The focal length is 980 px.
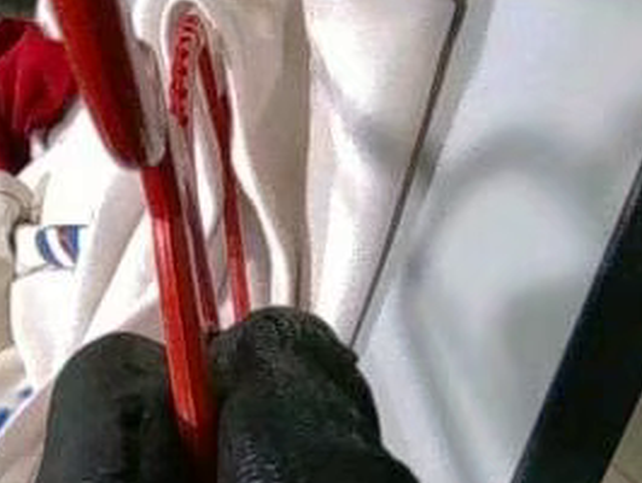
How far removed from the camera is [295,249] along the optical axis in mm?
225

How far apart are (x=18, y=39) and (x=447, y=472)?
1.304 ft

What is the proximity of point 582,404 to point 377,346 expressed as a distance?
47mm

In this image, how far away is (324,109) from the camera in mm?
224

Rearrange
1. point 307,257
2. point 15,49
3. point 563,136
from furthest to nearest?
point 15,49
point 307,257
point 563,136

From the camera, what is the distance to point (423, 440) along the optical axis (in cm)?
18.9

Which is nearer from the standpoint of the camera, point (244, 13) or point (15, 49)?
point (244, 13)

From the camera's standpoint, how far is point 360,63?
210 millimetres

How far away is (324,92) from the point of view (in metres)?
0.223

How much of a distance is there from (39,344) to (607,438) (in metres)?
0.229

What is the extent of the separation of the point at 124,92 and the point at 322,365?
1.21 inches

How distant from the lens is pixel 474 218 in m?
0.188

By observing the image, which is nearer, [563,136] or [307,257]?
[563,136]

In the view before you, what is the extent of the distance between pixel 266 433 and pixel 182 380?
0.011 metres

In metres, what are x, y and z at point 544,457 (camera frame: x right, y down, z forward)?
(0.037, 0.037, 0.172)

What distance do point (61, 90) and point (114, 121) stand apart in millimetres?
425

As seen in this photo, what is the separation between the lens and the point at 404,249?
0.202 m

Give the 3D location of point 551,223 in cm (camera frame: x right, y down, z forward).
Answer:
(3.7, -0.3, 17.1)

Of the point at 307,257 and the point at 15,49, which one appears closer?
the point at 307,257

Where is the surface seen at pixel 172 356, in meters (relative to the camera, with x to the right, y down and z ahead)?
(-0.012, 0.010, 0.079)

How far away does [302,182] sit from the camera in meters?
0.230

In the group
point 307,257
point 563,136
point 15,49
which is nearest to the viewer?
point 563,136

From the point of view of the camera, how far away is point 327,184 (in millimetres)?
222
